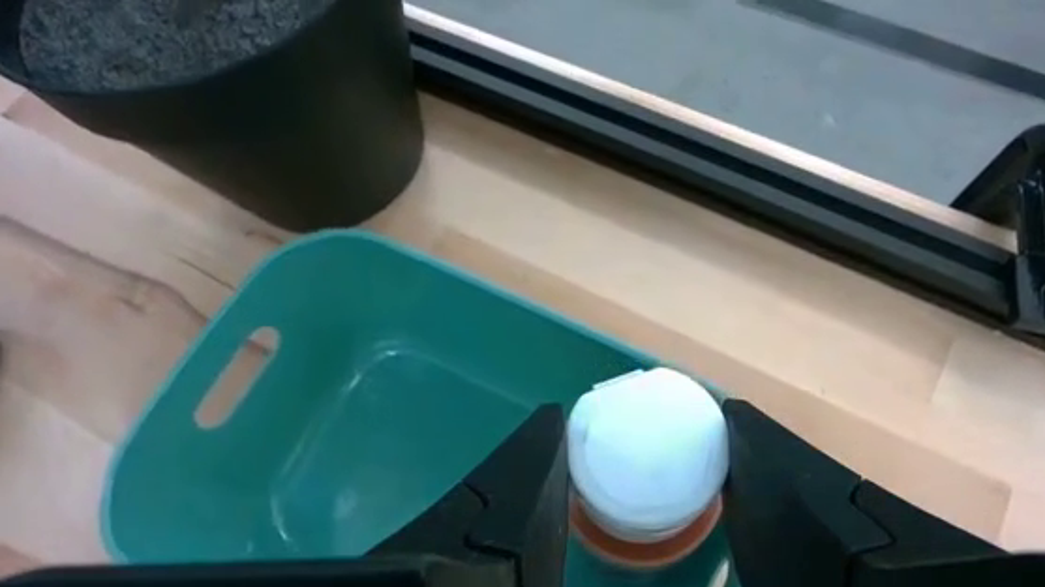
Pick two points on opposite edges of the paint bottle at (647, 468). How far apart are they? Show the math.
Physical span: about 3.2 cm
Edge pixels: (647, 372), (647, 569)
Apparent span = 569 - 372 = 197 px
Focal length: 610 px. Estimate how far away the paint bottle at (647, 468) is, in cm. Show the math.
Distance = focal length * physical span / apparent span = 610 * 3.2 / 197 = 9.9 cm
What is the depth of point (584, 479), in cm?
9.5
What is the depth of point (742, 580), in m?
0.095
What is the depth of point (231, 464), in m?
0.188
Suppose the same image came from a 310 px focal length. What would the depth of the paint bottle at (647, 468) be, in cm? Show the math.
Distance = focal length * physical span / apparent span = 310 * 3.2 / 197 = 5.0 cm
